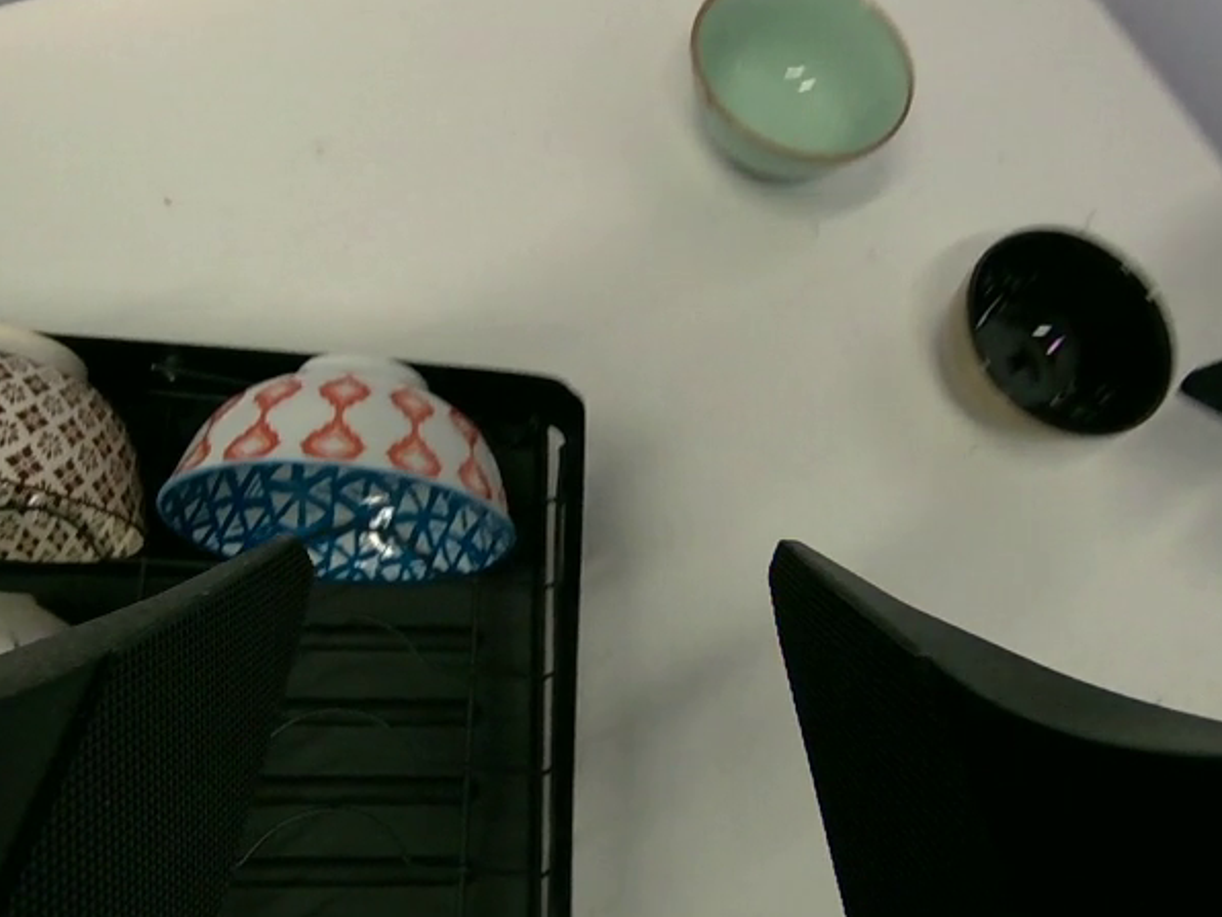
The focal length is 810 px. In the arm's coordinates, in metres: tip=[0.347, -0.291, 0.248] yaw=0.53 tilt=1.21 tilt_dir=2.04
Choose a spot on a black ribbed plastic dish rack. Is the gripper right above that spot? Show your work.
Black ribbed plastic dish rack: at (411, 821)
Spot straight below the gripper: (480, 649)
Gap right in the image ≈ -0.025 m
Gap up in the image ≈ -0.068 m
Image right, in the arm's axes = (cos(yaw), sin(yaw)) = (cos(0.53), sin(0.53)) = (0.863, 0.506)
Image up, in the arm's axes = (-sin(yaw), cos(yaw)) = (-0.506, 0.863)
Move = gap right × image right + gap up × image up = -0.025 × (0.863, 0.506) + (-0.068) × (-0.506, 0.863) = (0.013, -0.071) m
Target = tip + move = (0.347, -0.291) + (0.013, -0.071) = (0.360, -0.362) m
Distance to move = √(0.013² + (-0.071)²) = 0.072 m
Lined up (within 0.02 m)? 0.072 ≥ 0.02, so no
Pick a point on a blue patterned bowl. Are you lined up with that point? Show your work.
Blue patterned bowl: at (337, 454)
Spot straight below the gripper: (480, 649)
Gap right in the image ≈ -0.050 m
Gap up in the image ≈ 0.042 m
Image right, in the arm's axes = (cos(yaw), sin(yaw)) = (cos(0.53), sin(0.53)) = (0.863, 0.506)
Image up, in the arm's axes = (-sin(yaw), cos(yaw)) = (-0.506, 0.863)
Move = gap right × image right + gap up × image up = -0.050 × (0.863, 0.506) + 0.042 × (-0.506, 0.863) = (-0.064, 0.011) m
Target = tip + move = (0.347, -0.291) + (-0.064, 0.011) = (0.283, -0.280) m
Distance to move = √((-0.064)² + 0.011²) = 0.065 m
Lined up (within 0.02 m)? 0.065 ≥ 0.02, so no
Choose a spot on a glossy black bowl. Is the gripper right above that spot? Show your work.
Glossy black bowl: at (1071, 339)
Spot straight below the gripper: (480, 649)
Gap right in the image ≈ 0.312 m
Gap up in the image ≈ 0.174 m
Image right, in the arm's axes = (cos(yaw), sin(yaw)) = (cos(0.53), sin(0.53)) = (0.863, 0.506)
Image up, in the arm's axes = (-sin(yaw), cos(yaw)) = (-0.506, 0.863)
Move = gap right × image right + gap up × image up = 0.312 × (0.863, 0.506) + 0.174 × (-0.506, 0.863) = (0.181, 0.308) m
Target = tip + move = (0.347, -0.291) + (0.181, 0.308) = (0.528, 0.017) m
Distance to move = √(0.181² + 0.308²) = 0.357 m
Lined up (within 0.02 m)? 0.357 ≥ 0.02, so no
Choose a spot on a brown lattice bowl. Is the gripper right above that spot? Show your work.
Brown lattice bowl: at (27, 479)
Spot straight below the gripper: (480, 649)
Gap right in the image ≈ -0.138 m
Gap up in the image ≈ 0.034 m
Image right, in the arm's axes = (cos(yaw), sin(yaw)) = (cos(0.53), sin(0.53)) = (0.863, 0.506)
Image up, in the arm's axes = (-sin(yaw), cos(yaw)) = (-0.506, 0.863)
Move = gap right × image right + gap up × image up = -0.138 × (0.863, 0.506) + 0.034 × (-0.506, 0.863) = (-0.136, -0.040) m
Target = tip + move = (0.347, -0.291) + (-0.136, -0.040) = (0.211, -0.331) m
Distance to move = √((-0.136)² + (-0.040)²) = 0.142 m
Lined up (within 0.02 m)? 0.142 ≥ 0.02, so no
